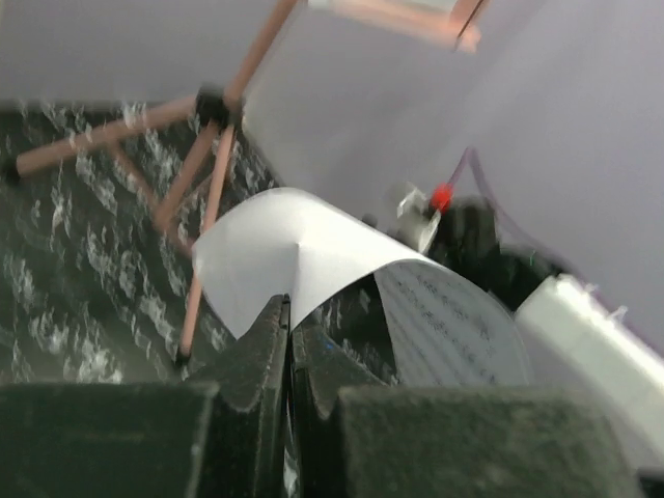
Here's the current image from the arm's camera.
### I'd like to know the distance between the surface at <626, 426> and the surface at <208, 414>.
19.2 inches.

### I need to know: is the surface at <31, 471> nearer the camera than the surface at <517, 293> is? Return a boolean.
True

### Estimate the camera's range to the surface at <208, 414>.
1.4 inches.

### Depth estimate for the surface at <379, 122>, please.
32.3 inches.

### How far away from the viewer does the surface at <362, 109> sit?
32.8 inches.

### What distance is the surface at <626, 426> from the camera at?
16.3 inches.

